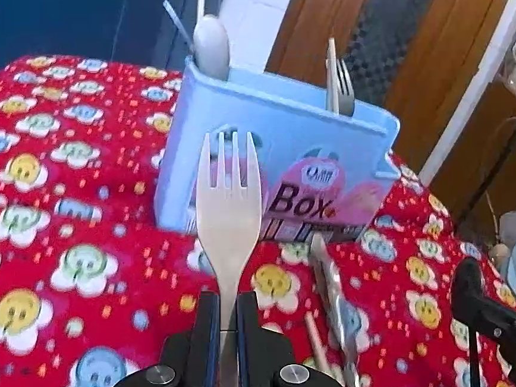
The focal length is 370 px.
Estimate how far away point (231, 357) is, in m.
0.112
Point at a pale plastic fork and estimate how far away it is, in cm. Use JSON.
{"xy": [227, 209], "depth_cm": 13.9}
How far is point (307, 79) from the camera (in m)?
1.541
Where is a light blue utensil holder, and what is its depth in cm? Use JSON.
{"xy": [313, 153], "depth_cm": 24.3}
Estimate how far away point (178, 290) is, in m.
0.215
